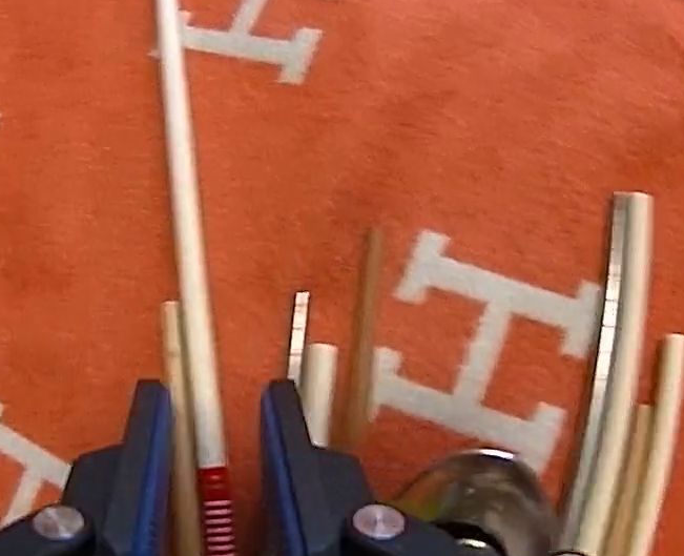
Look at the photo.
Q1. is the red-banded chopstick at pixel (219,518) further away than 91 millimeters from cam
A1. Yep

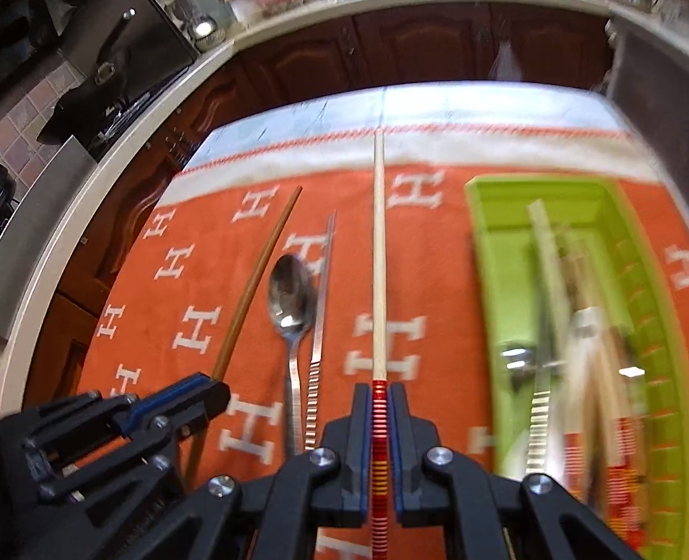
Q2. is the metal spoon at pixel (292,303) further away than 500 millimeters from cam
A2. Nope

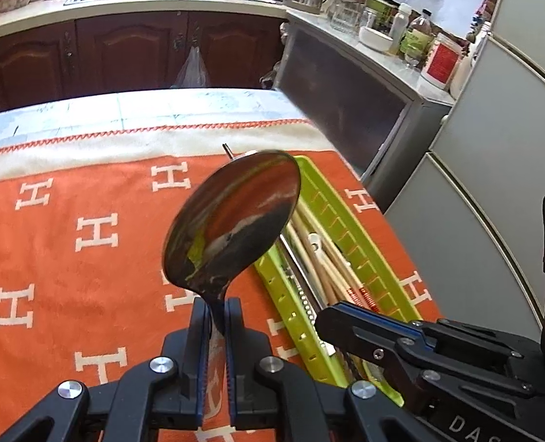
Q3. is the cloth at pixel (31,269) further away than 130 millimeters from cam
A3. Yep

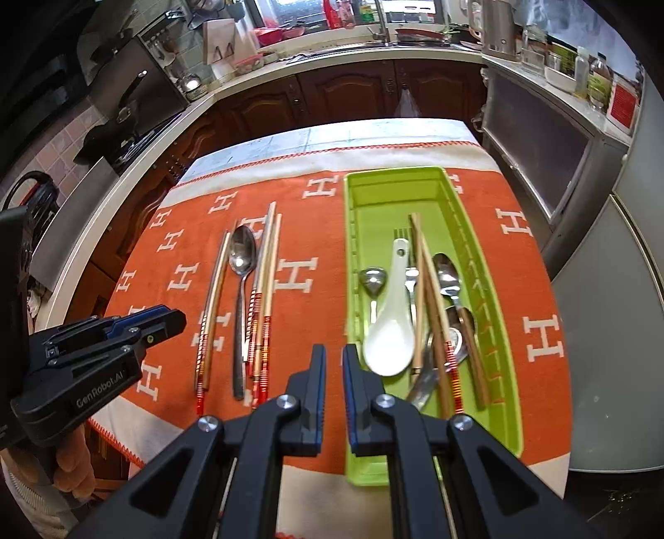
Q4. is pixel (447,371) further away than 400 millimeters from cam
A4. Nope

